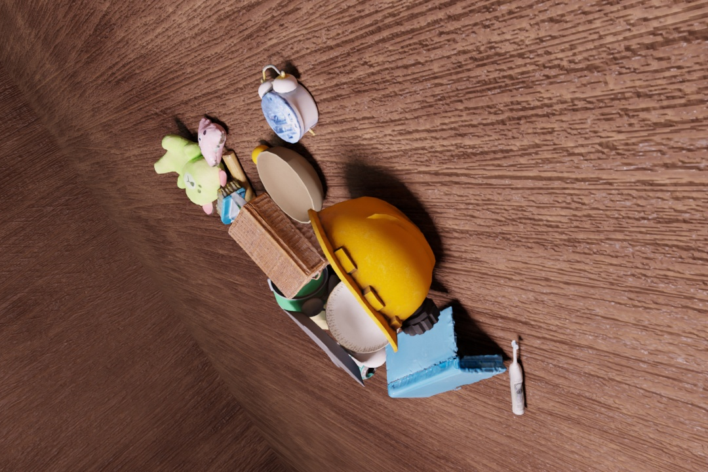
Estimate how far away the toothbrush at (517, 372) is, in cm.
93.1
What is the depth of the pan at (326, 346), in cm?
122.1
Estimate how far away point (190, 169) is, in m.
1.335
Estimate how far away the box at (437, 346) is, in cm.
102.7
